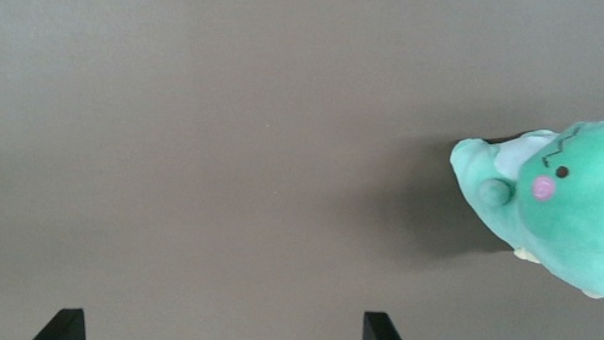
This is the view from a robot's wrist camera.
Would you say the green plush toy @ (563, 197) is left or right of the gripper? Right
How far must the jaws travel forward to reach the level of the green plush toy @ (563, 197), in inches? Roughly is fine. 6 in
